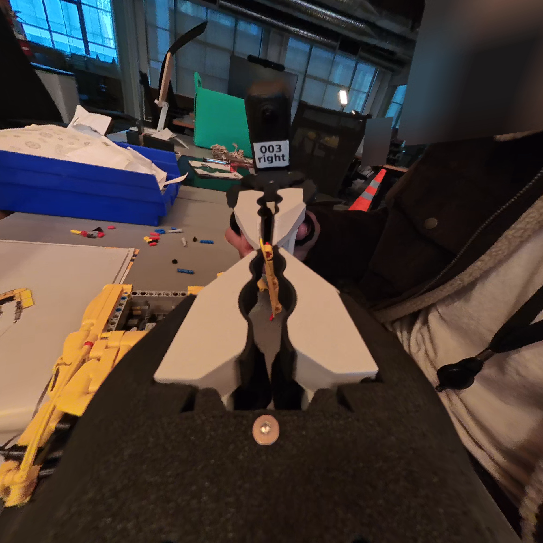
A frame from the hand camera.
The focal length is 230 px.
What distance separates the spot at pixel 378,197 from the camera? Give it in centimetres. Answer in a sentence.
Seen from the camera, the spot at pixel 378,197 lies at a depth of 296.1 cm.

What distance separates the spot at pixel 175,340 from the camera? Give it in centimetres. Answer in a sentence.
Seen from the camera, the spot at pixel 175,340 lies at a depth of 7.5 cm.

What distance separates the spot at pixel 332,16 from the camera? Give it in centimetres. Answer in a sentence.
Seen from the camera, the spot at pixel 332,16 lies at a depth of 434.8 cm.

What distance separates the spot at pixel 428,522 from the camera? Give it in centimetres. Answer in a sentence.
Seen from the camera, the spot at pixel 428,522 lies at a depth of 3.8 cm.

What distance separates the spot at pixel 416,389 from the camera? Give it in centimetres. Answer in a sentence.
Seen from the camera, the spot at pixel 416,389 lies at a depth of 6.2 cm.

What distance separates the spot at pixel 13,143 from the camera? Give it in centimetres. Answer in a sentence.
Seen from the camera, the spot at pixel 13,143 lies at a depth of 37.3 cm.

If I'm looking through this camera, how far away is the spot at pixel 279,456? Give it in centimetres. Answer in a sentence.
The camera sees the spot at pixel 279,456 at a depth of 4.6 cm.

